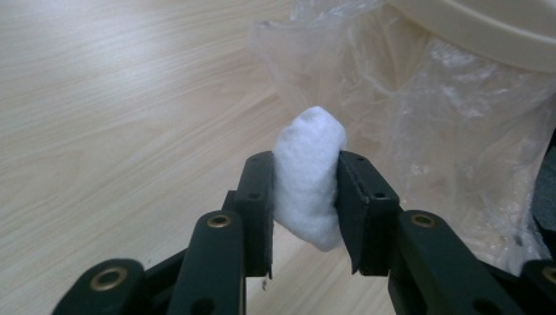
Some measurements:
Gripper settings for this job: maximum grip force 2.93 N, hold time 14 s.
1. Tell me how much more distant point (517, 79) is than point (450, 269). [mm]
81
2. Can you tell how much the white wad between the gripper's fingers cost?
No, the photo doesn't show what it cost.
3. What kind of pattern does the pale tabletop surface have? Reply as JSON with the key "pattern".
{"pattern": "wood grain"}
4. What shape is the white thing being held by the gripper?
A rough, elongated oval
5. I want the one farther from the camera, the white cotton wad seen at (308, 175) or point (304, 298).
point (304, 298)
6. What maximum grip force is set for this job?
2.93 N
7. What's the camera depth reading for point (300, 147)? [mm]
104
